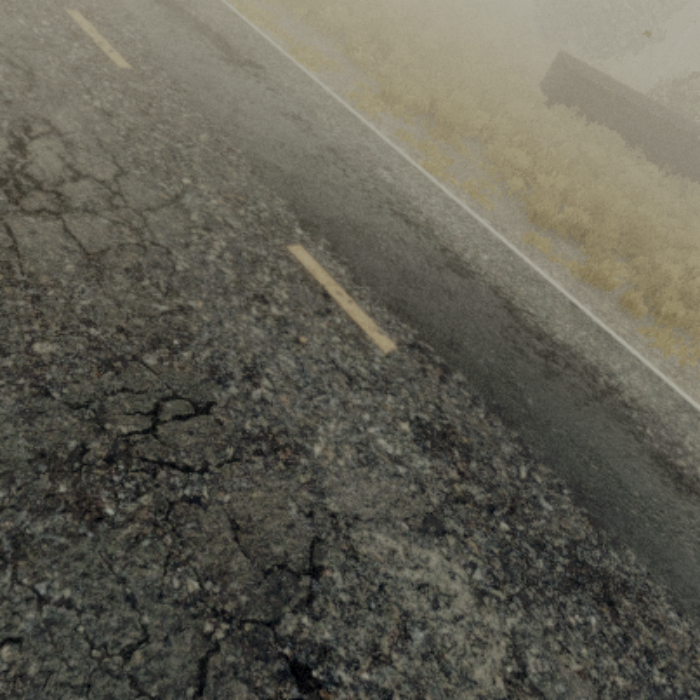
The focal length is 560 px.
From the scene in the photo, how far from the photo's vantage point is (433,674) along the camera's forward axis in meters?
3.09

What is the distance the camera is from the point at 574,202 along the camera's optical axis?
9.89 meters

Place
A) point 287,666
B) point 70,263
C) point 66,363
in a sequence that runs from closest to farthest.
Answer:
point 287,666 → point 66,363 → point 70,263

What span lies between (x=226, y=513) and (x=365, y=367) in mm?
1752

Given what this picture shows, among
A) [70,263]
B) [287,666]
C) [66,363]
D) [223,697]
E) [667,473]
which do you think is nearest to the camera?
[223,697]

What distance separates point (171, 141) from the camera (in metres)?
6.06

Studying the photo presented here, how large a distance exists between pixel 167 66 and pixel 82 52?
3.34 feet

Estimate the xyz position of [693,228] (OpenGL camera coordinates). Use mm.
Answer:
(7502, 2654, -11587)

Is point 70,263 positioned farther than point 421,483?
Yes

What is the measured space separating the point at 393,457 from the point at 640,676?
2.12 m

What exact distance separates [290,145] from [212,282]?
3.19 m

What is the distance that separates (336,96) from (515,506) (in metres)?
7.71

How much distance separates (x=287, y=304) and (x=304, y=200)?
1.89 metres

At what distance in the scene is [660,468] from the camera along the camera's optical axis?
5.20 m

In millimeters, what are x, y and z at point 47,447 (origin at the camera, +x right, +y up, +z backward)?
(-1711, -551, -3301)

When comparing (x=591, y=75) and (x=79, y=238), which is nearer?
(x=79, y=238)

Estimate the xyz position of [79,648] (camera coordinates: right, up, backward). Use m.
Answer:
(-1.25, -1.38, -2.69)

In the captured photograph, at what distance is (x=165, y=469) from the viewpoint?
3.43 metres

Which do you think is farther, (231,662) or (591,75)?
(591,75)

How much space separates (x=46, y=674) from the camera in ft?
8.50

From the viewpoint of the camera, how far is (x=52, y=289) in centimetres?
411

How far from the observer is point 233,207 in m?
5.60

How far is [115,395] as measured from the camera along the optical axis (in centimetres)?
367
